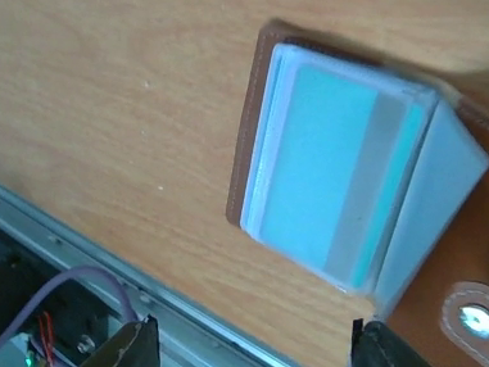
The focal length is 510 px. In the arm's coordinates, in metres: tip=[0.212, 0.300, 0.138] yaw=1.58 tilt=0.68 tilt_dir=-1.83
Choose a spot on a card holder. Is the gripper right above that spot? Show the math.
Card holder: pixel (474, 313)
Where the gripper would land: (426, 212)
Gap right in the image ~ 0.024 m
Gap up in the image ~ -0.015 m
Image right, in the arm's axes = (cos(yaw), sin(yaw)) = (cos(1.58), sin(1.58)) = (-0.009, 1.000)
Image up, in the arm's axes = (-sin(yaw), cos(yaw)) = (-1.000, -0.009)
Move = gap right * image right + gap up * image up = 0.024 * (-0.009, 1.000) + (-0.015) * (-1.000, -0.009) = (0.015, 0.024) m
New position = tip + move = (0.212, 0.300) + (0.015, 0.024) = (0.227, 0.324) m
Distance to move = sqrt(0.015**2 + 0.024**2) = 0.028 m
Lined up (within 0.02 m)? 0.028 >= 0.02, so no
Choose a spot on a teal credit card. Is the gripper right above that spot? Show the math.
Teal credit card: pixel (356, 139)
Where the gripper would land: (426, 212)
Gap right in the image ~ -0.038 m
Gap up in the image ~ 0.014 m
Image right, in the arm's axes = (cos(yaw), sin(yaw)) = (cos(1.58), sin(1.58)) = (-0.009, 1.000)
Image up, in the arm's axes = (-sin(yaw), cos(yaw)) = (-1.000, -0.009)
Move = gap right * image right + gap up * image up = -0.038 * (-0.009, 1.000) + 0.014 * (-1.000, -0.009) = (-0.014, -0.038) m
New position = tip + move = (0.212, 0.300) + (-0.014, -0.038) = (0.198, 0.262) m
Distance to move = sqrt((-0.014)**2 + (-0.038)**2) = 0.040 m
Lined up (within 0.02 m)? 0.040 >= 0.02, so no
